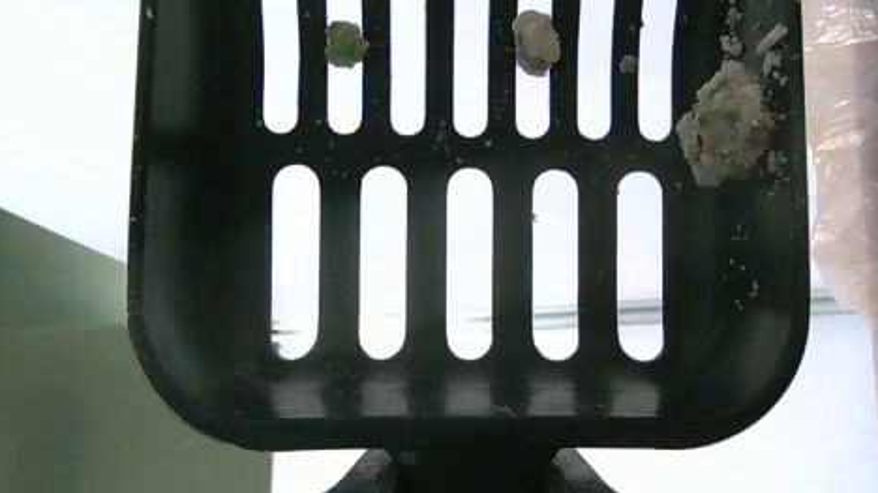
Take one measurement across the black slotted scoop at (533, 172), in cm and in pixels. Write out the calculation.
True span ≈ 9.9 cm
Edges: (134, 172), (805, 172)
Span in pixels = 805 − 134 = 671 px
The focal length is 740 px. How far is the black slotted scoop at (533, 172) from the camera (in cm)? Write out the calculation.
Distance from the camera = focal length × true span ÷ span in pixels = 740 × 9.9 ÷ 671 = 10.9 cm
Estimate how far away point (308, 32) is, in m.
0.119
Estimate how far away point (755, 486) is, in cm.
96.8
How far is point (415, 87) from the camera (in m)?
0.120
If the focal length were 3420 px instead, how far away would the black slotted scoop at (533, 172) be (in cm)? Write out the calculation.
Distance from the camera = focal length × true span ÷ span in pixels = 3420 × 9.9 ÷ 671 = 50.5 cm
